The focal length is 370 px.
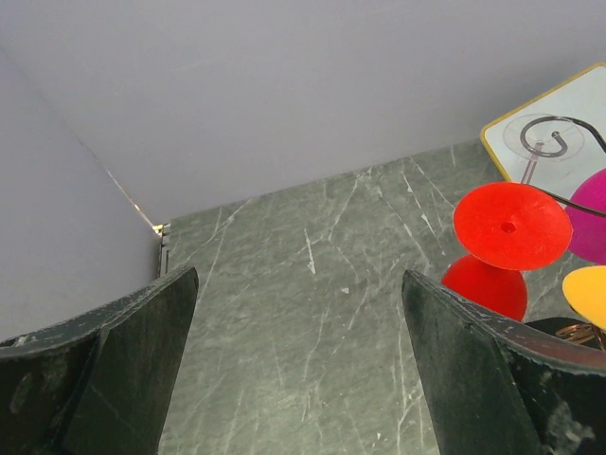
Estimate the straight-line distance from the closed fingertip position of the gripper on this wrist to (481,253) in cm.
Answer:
16.2

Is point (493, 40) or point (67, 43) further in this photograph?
point (493, 40)

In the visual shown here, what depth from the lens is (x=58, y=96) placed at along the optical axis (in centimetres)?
55.6

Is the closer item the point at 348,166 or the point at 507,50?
the point at 507,50

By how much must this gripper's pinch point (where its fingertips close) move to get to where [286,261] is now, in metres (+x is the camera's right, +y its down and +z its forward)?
(-0.030, 0.038, 0.534)

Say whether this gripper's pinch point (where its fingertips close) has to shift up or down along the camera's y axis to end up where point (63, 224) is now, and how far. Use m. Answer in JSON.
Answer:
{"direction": "up", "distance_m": 0.027}

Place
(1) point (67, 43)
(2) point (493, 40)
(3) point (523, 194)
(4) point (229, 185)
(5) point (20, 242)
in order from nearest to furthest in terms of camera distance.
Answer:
(3) point (523, 194) < (5) point (20, 242) < (1) point (67, 43) < (2) point (493, 40) < (4) point (229, 185)

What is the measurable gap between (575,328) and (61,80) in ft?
2.404

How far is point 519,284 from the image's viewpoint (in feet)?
1.023

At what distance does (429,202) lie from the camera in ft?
2.319

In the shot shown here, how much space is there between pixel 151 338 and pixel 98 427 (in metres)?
0.029

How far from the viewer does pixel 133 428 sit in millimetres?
96

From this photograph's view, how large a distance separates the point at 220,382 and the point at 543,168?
2.041 ft

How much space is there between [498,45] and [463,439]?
0.715 m

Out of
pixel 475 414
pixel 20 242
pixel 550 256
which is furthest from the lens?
pixel 20 242

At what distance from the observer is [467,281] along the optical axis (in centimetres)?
32.3

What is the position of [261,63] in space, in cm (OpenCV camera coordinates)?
(-6.3, -26.2, 58.1)

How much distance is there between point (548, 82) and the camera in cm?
70.8

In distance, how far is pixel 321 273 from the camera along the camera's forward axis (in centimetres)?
65.5

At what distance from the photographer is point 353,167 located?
0.786 m

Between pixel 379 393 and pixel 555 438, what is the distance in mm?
504

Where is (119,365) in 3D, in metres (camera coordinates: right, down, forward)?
(-0.044, 0.033, 0.089)

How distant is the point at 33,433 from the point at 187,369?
57.6 cm

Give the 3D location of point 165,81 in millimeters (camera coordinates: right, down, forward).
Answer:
(-213, -232, 573)

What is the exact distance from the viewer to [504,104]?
0.728 m

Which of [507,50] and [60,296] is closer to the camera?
[60,296]

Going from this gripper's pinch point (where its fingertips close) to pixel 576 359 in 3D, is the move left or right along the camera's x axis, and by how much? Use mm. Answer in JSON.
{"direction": "right", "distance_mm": 47}
